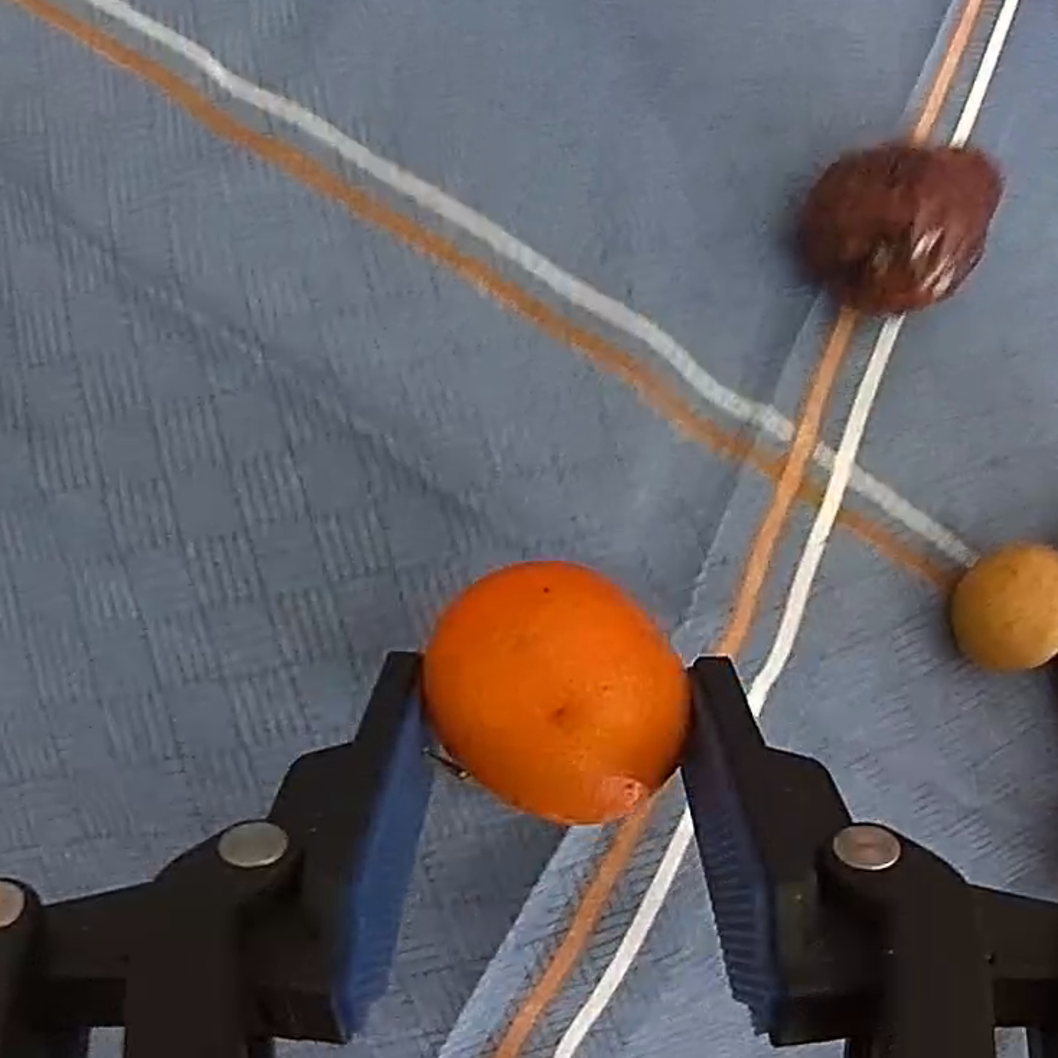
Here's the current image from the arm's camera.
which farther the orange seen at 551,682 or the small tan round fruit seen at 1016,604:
The small tan round fruit
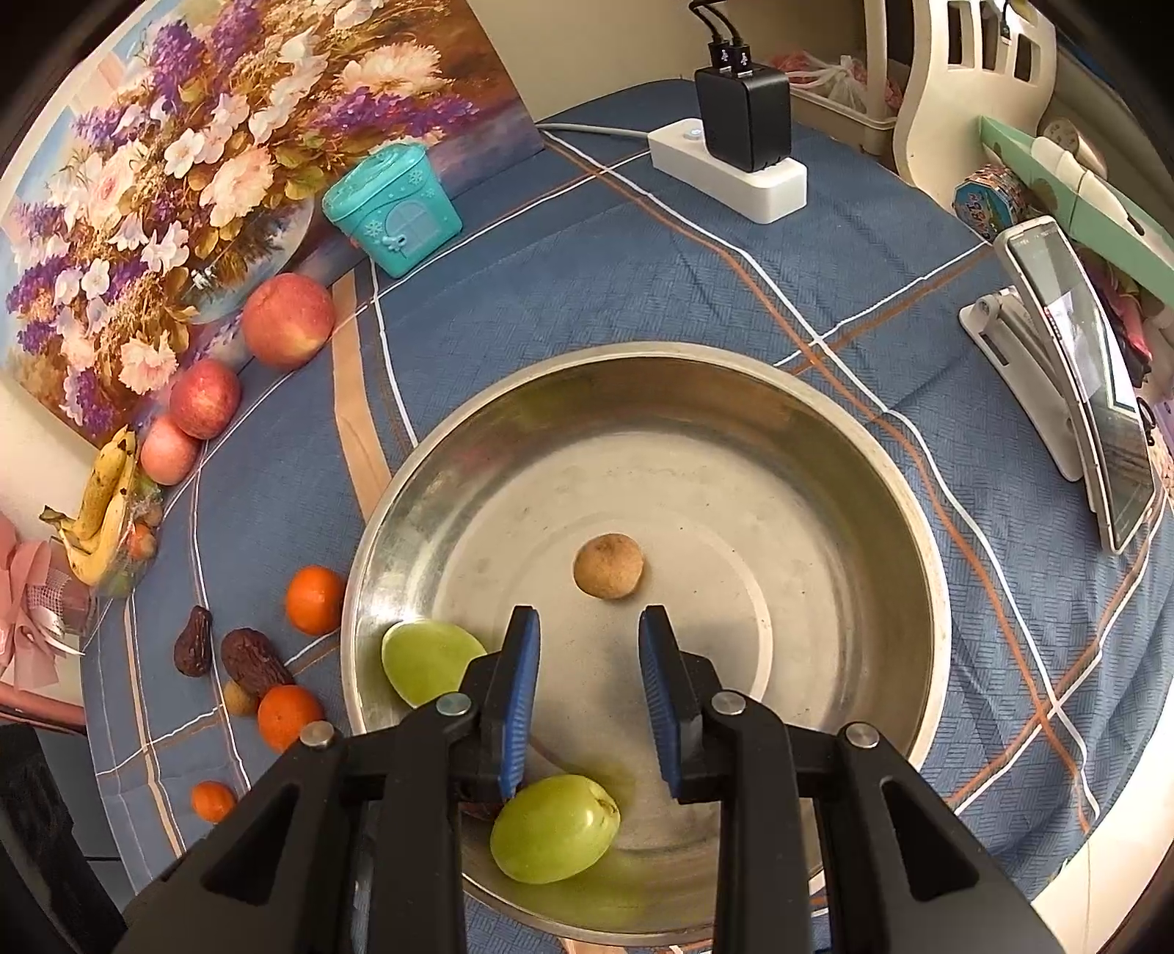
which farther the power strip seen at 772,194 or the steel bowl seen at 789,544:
The power strip
